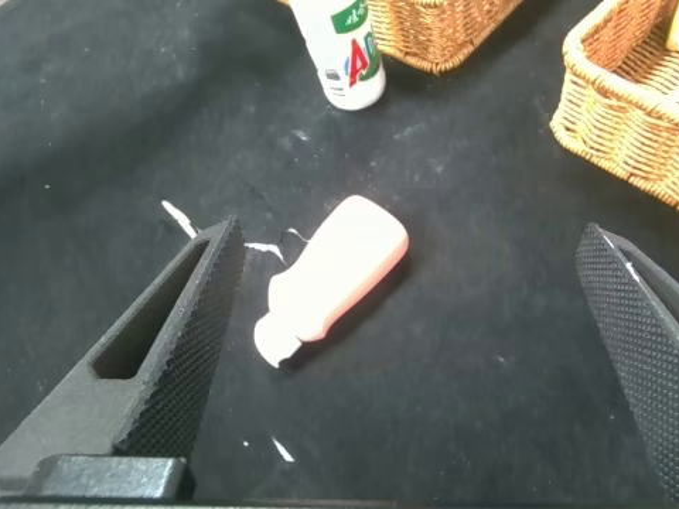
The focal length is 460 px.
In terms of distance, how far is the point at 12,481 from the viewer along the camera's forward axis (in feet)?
0.22

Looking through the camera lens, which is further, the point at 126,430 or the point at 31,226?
the point at 31,226

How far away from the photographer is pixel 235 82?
43.2cm

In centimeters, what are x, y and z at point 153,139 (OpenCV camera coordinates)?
(-16.6, -10.4, 42.8)

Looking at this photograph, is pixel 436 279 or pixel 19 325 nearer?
pixel 436 279

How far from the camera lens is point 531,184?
11.79 inches

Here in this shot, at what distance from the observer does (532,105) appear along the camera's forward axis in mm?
327

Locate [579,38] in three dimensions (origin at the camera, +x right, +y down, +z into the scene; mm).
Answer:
(141, -126, 258)

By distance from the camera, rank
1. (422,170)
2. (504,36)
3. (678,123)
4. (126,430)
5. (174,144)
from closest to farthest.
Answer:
(126,430) < (678,123) < (422,170) < (504,36) < (174,144)

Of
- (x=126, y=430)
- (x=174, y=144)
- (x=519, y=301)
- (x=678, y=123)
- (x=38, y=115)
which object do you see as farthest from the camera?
(x=38, y=115)

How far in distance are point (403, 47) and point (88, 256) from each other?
30.7 cm

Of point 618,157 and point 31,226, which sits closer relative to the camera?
point 618,157

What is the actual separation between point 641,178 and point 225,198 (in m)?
0.29

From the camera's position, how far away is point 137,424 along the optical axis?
0.244 feet

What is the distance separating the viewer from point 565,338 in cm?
25.1

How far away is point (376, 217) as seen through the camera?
0.964 feet

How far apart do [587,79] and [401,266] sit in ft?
0.51

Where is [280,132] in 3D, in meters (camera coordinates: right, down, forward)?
(-0.048, -0.101, 0.387)

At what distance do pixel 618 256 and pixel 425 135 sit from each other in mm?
264

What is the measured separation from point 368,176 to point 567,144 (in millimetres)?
140

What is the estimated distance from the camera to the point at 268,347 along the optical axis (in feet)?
0.93

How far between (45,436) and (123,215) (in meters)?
0.35

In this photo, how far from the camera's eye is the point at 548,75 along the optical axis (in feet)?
1.10
